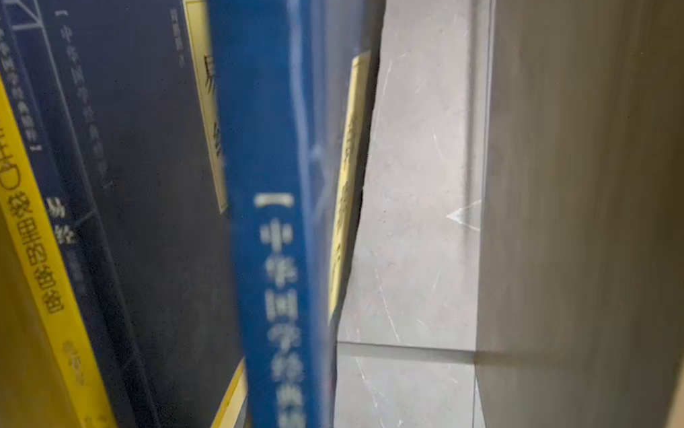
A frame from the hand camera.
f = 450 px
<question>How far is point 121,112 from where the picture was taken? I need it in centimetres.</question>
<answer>14.2 cm</answer>
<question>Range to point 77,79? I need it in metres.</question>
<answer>0.122 m</answer>
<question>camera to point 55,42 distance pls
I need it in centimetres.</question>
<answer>11.3 cm</answer>
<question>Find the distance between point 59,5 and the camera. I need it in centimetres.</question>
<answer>11.4 cm</answer>
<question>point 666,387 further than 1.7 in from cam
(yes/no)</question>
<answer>Yes</answer>
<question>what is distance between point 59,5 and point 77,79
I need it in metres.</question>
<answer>0.019 m</answer>
